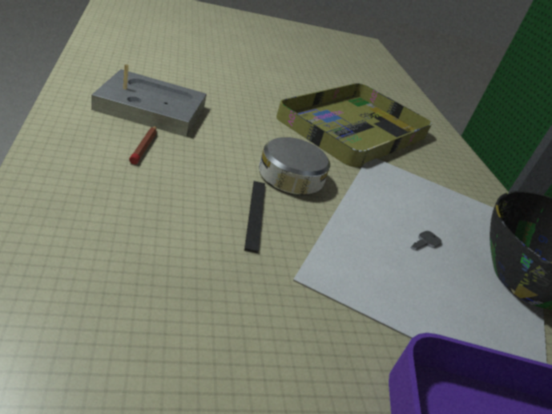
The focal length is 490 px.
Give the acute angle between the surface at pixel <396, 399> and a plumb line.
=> 0 degrees.
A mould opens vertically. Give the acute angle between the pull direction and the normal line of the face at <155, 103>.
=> 0 degrees.
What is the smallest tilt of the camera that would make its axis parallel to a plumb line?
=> 55 degrees.
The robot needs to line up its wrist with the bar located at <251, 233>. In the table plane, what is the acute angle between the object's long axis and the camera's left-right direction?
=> 88 degrees.
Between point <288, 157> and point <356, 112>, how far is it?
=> 294 mm.
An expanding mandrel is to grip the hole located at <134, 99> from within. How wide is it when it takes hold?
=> 19 mm.
